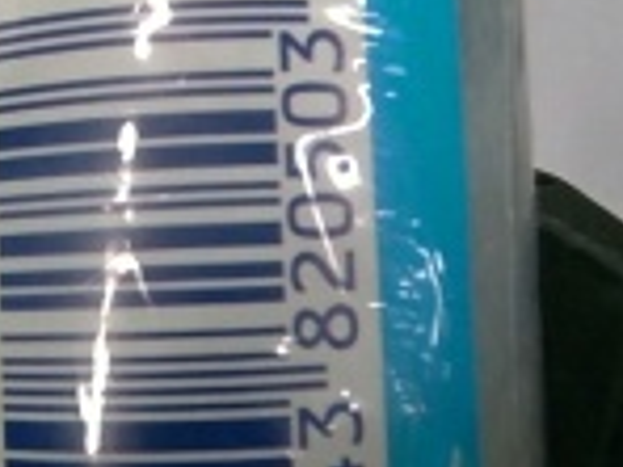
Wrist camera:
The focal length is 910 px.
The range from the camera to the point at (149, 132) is 64mm.
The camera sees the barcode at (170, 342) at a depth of 63mm.
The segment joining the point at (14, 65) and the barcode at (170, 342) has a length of 23mm.
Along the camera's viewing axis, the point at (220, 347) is 64mm out.
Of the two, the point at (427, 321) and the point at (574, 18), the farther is the point at (574, 18).
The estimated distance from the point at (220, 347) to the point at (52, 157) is 18mm.
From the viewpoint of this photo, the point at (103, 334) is 63mm away.
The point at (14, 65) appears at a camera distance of 65mm.
